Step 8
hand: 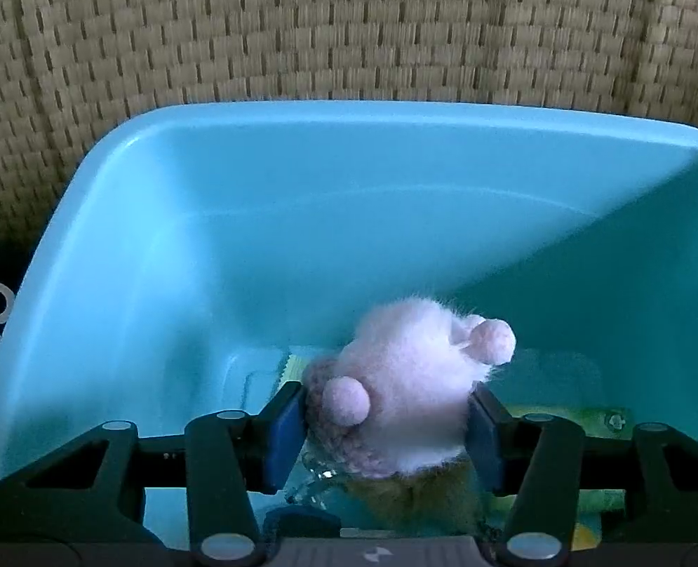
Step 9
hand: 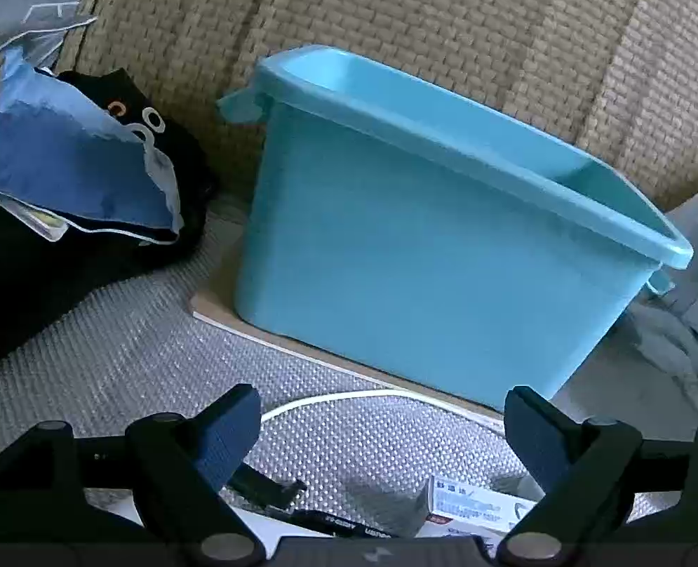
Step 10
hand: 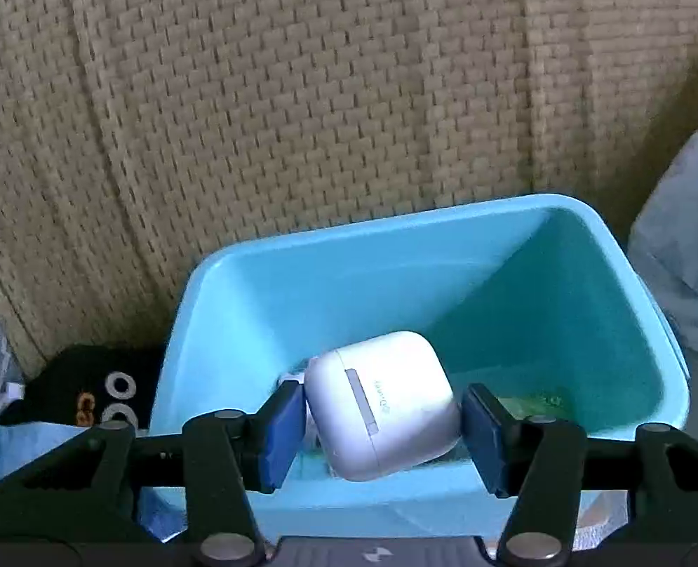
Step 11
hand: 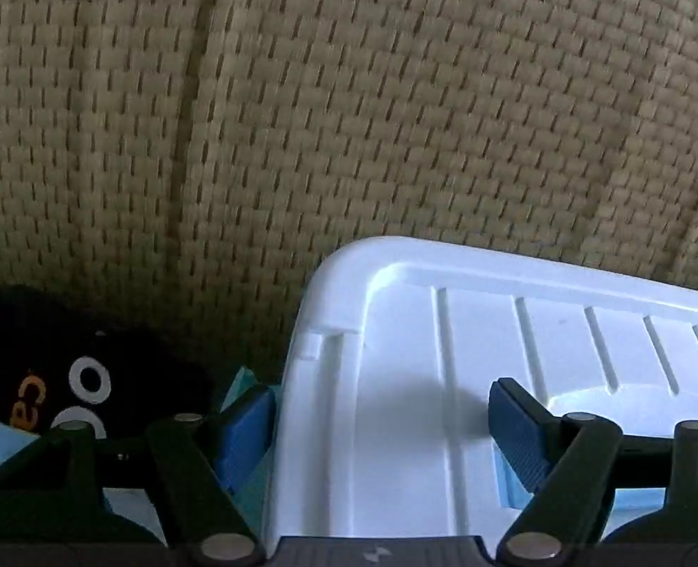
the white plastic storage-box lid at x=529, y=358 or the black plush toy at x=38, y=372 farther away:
the black plush toy
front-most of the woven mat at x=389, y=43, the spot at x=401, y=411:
the spot at x=401, y=411
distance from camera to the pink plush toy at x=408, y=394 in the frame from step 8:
0.129m
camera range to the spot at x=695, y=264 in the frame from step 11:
0.339m
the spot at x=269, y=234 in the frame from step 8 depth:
0.222m
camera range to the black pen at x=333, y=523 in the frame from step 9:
0.210m
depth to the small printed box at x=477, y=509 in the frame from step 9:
0.218m
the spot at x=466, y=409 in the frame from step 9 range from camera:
0.327m
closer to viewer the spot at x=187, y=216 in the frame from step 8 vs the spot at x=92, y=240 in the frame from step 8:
the spot at x=92, y=240 in the frame from step 8
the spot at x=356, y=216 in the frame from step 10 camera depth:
0.435m
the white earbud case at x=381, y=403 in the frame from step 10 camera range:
0.135m
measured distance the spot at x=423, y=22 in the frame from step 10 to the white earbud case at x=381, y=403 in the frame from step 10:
0.314m
